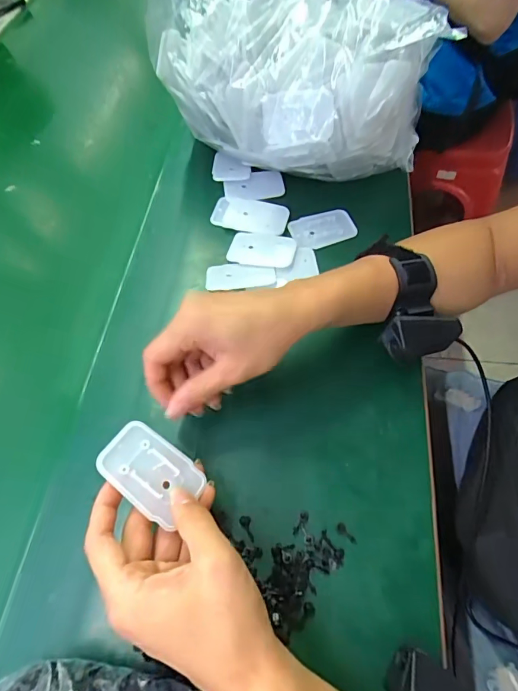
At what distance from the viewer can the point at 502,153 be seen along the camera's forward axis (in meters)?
0.906

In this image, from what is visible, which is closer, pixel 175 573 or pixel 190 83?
pixel 175 573

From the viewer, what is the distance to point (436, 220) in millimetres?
1366

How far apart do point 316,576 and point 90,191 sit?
849 millimetres

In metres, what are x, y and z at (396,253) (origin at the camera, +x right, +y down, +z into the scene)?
(0.115, -0.077, 0.342)

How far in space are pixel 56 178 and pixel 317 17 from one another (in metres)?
0.643

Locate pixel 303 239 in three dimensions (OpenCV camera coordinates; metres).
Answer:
(0.048, -0.114, 0.441)

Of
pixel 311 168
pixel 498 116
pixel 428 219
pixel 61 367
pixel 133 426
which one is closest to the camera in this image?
pixel 133 426

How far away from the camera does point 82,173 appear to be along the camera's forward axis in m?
0.823

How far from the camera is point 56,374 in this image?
3.823 feet

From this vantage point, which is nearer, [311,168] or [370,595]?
[370,595]

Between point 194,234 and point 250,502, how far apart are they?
282 mm

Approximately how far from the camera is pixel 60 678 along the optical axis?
25.0 centimetres

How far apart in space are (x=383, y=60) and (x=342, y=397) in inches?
11.43

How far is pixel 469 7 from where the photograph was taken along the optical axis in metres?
0.538

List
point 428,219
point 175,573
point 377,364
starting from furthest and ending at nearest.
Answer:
point 428,219 → point 377,364 → point 175,573

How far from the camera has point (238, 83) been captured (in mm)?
373

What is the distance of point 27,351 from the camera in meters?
1.111

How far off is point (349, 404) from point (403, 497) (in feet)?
0.266

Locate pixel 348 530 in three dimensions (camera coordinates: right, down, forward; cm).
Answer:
(6.6, 13.7, 31.8)

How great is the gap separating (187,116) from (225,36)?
99mm

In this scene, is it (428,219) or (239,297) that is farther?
(428,219)

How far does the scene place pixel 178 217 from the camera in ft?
1.534
